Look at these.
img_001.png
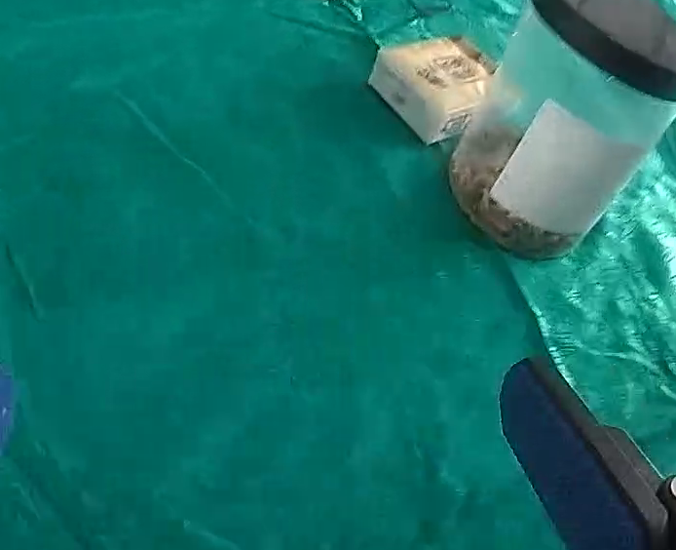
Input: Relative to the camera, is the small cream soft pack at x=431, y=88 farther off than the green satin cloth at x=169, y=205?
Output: yes
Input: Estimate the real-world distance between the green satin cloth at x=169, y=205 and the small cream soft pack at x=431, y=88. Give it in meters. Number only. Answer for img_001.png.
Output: 0.151
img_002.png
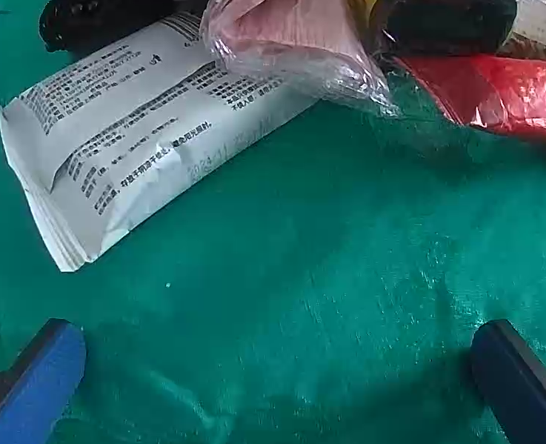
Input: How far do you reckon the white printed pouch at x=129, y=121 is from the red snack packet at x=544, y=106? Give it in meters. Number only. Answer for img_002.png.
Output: 0.130
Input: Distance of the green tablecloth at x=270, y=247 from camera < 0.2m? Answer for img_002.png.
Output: yes
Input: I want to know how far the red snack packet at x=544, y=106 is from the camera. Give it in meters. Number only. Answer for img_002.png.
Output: 0.120
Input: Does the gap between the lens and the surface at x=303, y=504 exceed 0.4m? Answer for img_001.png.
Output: no
